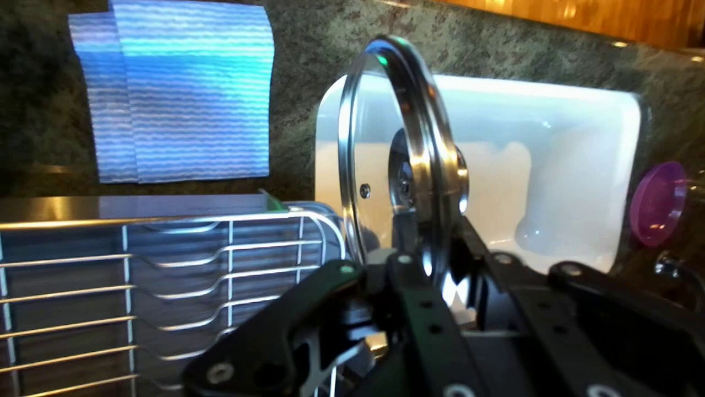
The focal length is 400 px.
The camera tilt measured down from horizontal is 59°.
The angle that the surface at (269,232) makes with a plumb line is 79°.
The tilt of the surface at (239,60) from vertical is 37°.
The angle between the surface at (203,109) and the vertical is 81°.
